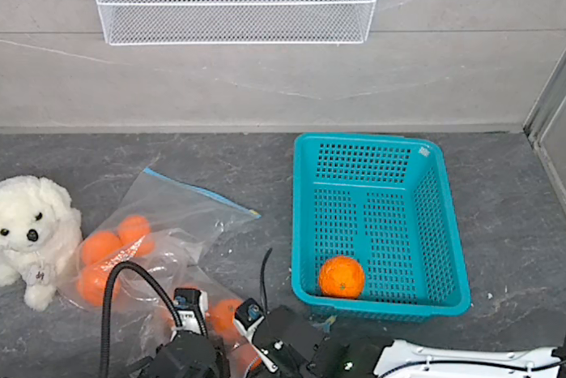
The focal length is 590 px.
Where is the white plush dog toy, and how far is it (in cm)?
(31, 227), 86.2 cm
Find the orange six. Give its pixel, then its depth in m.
(130, 228), 1.005 m
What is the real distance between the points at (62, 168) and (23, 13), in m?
0.300
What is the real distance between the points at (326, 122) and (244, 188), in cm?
26.4
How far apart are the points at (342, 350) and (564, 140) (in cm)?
81.0
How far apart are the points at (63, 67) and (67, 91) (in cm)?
5.9
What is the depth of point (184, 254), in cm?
92.5
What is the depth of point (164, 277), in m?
0.884
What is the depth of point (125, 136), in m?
1.231
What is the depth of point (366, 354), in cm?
63.3
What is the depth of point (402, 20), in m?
1.057
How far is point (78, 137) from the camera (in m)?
1.231
